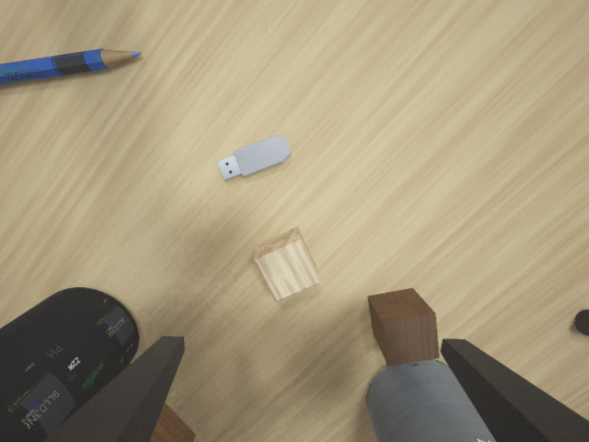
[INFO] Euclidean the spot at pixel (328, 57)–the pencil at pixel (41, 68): 161 mm
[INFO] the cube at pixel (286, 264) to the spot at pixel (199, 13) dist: 149 mm
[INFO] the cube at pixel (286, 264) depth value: 168 mm
